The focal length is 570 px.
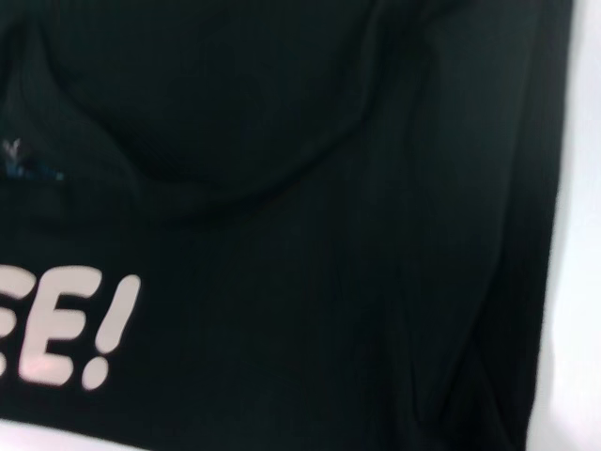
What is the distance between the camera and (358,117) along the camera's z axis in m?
0.392

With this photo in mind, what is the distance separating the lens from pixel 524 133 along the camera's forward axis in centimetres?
39.1

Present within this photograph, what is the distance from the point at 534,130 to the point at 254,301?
8.77 inches

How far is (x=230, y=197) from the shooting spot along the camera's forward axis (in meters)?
0.374

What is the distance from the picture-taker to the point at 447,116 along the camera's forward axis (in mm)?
395

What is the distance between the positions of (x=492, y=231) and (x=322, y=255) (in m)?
0.112

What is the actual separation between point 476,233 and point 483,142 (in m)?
0.064

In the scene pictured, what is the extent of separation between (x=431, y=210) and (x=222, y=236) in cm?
14.0

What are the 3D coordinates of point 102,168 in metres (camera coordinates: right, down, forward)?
(-0.135, -0.038, 0.378)

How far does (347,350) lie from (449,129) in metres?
0.166

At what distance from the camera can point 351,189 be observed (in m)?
0.383

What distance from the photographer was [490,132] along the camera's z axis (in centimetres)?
39.0

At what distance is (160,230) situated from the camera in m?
0.370

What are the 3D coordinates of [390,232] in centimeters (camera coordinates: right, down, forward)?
(5.5, 0.4, 37.5)

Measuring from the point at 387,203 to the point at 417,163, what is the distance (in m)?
0.035

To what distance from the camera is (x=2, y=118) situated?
391mm

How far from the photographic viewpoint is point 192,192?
1.220 ft

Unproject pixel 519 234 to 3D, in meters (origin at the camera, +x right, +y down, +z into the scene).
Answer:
(0.140, 0.005, 0.376)
